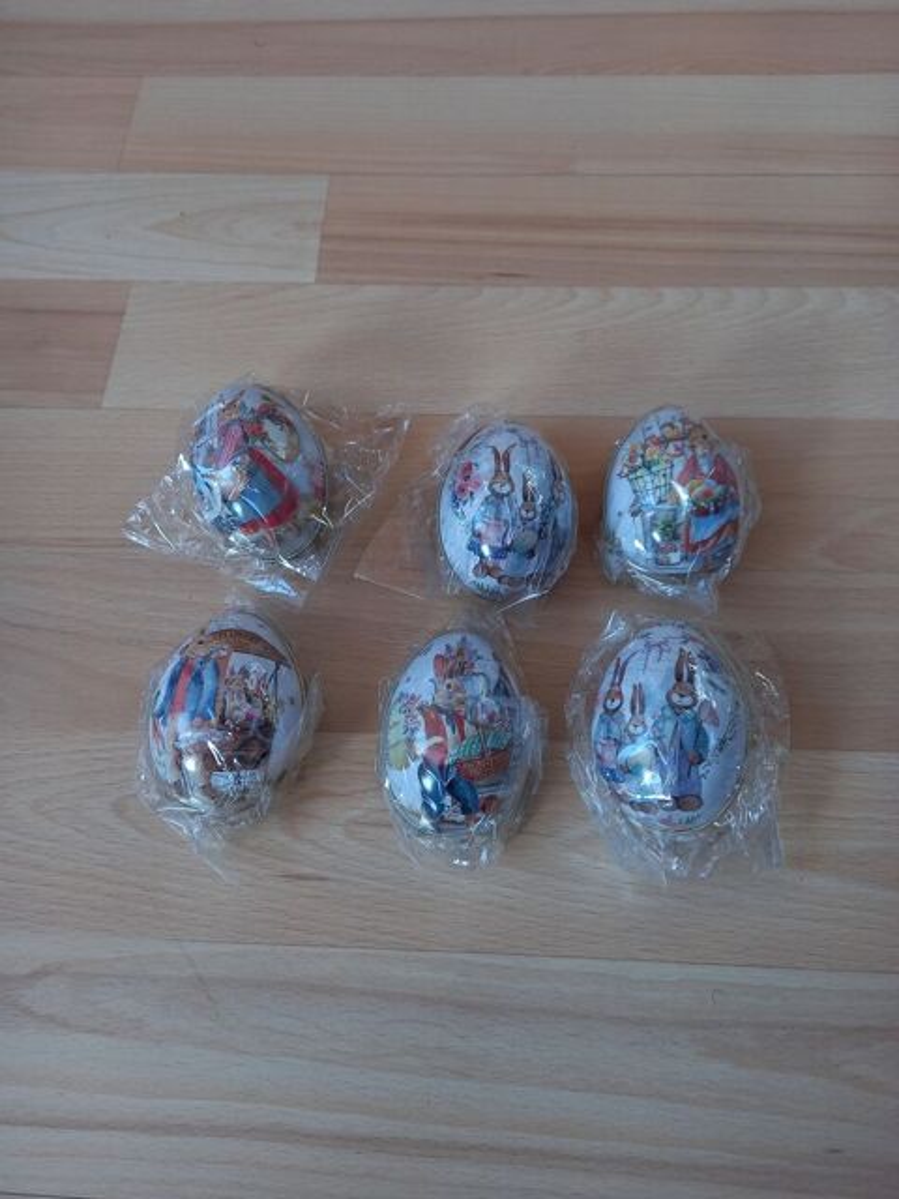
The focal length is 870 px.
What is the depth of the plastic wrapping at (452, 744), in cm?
27.0
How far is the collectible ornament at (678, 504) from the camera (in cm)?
30.0
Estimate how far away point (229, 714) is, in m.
0.250
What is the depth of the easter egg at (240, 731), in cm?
27.6
